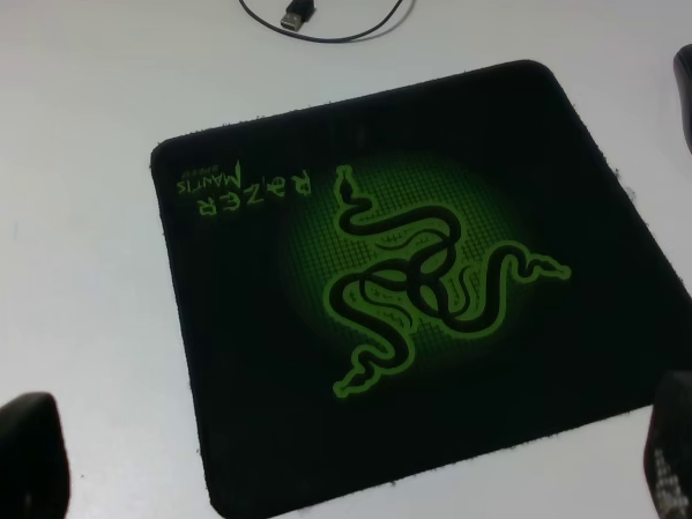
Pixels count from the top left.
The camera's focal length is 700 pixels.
Input: Where is the USB plug at [299, 7] left-right relative to the gripper fingers, and how far?
Output: left by 0.022 meters
Input: What forward advance puts the fingertips level with the USB plug at [299, 7]?
Output: 0.445 meters
